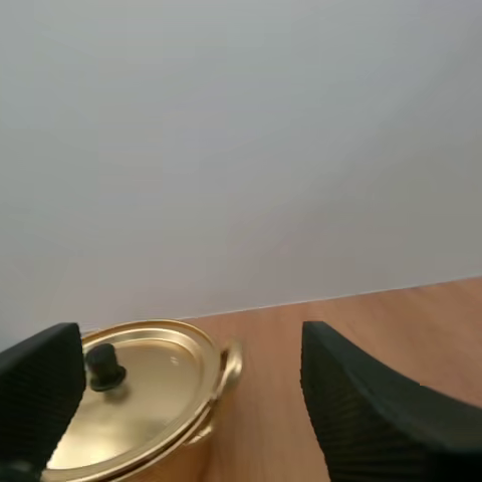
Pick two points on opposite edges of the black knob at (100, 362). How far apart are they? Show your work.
Actual size ≈ 3.3 cm
Endpoints: (92, 347), (113, 388)
Apparent size = √((113 - 92)² + (388 - 347)²) = 46 px
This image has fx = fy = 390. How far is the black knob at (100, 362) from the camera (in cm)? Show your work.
Distance from the camera = focal length × actual size / apparent size = 390 × 3.3 / 46 = 28.0 cm
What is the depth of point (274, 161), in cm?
43.6
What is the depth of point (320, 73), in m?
0.401
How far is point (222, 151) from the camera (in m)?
0.430
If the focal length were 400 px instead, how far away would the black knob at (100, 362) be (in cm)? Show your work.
Distance from the camera = focal length × actual size / apparent size = 400 × 3.3 / 46 = 28.7 cm
